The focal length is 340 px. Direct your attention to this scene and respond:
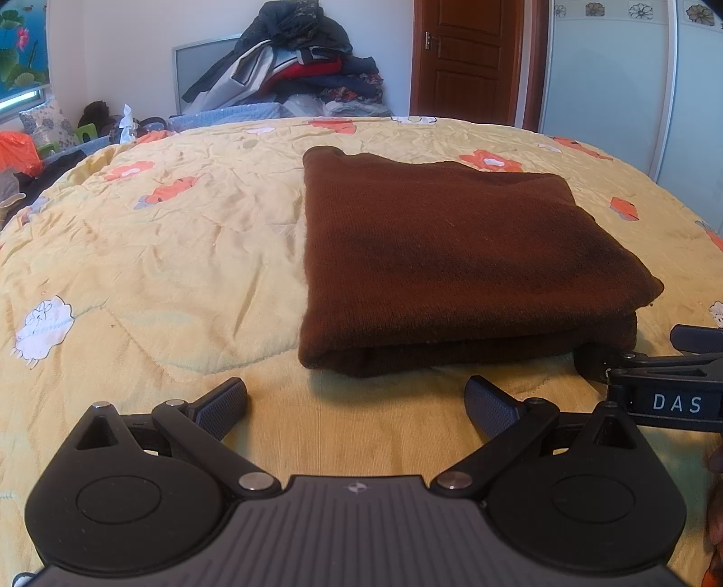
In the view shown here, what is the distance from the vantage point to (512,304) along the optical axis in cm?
14.0

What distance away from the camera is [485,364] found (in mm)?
156

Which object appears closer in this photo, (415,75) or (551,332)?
(551,332)

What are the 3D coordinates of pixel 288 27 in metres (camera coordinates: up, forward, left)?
(1.600, 1.469, 0.395)

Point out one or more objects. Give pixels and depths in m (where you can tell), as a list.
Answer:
- brown knitted garment (457, 267): 0.158 m
- brown door (466, 59): 1.969 m
- white wardrobe (633, 81)
- orange bag (18, 154)
- yellow quilt (158, 253): 0.235 m

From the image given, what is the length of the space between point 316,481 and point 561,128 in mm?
1627

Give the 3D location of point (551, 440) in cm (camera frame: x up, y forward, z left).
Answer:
(-4.1, 8.1, -5.7)

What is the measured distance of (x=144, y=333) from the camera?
169 millimetres

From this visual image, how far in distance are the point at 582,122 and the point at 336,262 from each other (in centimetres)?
142.1

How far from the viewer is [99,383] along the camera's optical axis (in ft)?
0.46

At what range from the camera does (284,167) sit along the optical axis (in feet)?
1.26

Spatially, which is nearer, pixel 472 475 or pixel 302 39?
pixel 472 475

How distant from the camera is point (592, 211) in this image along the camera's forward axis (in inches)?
12.67

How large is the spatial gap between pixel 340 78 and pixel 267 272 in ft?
6.67

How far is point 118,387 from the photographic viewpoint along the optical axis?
0.456 feet

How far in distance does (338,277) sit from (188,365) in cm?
8.8

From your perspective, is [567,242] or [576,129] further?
[576,129]

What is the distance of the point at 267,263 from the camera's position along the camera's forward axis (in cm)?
22.5
